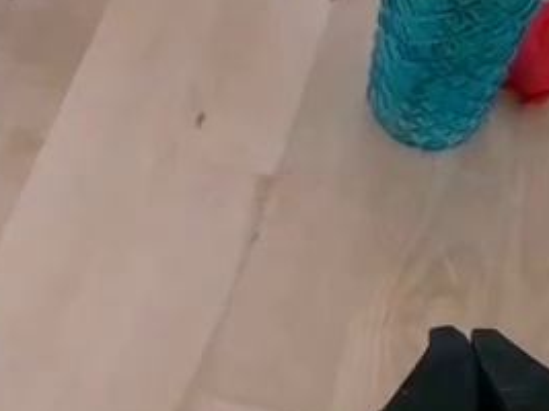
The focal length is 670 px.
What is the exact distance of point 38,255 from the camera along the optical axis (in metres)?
0.28

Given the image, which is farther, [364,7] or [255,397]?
[364,7]

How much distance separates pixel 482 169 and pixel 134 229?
14.7 centimetres

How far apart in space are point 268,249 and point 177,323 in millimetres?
45

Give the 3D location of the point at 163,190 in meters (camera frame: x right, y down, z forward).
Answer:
(-0.044, -0.006, 0.288)

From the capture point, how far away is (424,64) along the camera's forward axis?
233 millimetres

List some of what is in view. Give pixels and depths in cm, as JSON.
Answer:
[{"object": "blue vase", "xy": [459, 3], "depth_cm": 19.6}]

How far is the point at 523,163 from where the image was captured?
11.08 inches

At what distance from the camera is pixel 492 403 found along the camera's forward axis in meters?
0.08

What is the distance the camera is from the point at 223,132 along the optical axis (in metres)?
0.29

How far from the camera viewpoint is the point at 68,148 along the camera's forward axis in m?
0.30

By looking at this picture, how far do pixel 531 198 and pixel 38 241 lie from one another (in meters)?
0.20

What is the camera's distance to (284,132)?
11.57 inches

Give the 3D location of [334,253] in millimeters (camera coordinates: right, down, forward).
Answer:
(25, 20, 274)

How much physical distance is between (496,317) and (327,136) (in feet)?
0.34

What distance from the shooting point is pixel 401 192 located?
0.28m

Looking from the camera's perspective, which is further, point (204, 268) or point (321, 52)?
point (321, 52)

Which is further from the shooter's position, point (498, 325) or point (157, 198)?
point (157, 198)
